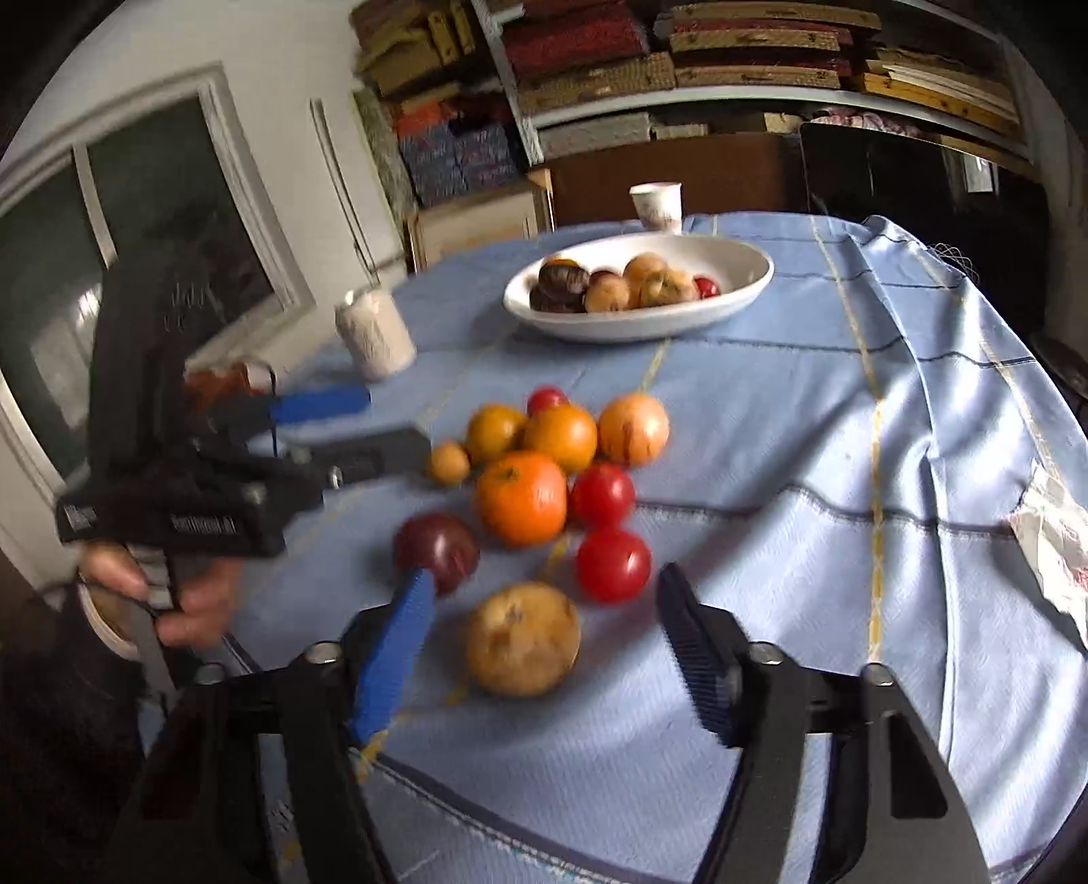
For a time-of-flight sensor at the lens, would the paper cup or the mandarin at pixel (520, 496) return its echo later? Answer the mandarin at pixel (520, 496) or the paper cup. the paper cup
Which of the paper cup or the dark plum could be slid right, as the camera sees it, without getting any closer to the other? the paper cup
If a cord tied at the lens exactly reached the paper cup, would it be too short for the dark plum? no
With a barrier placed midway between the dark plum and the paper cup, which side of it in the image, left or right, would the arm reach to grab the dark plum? left
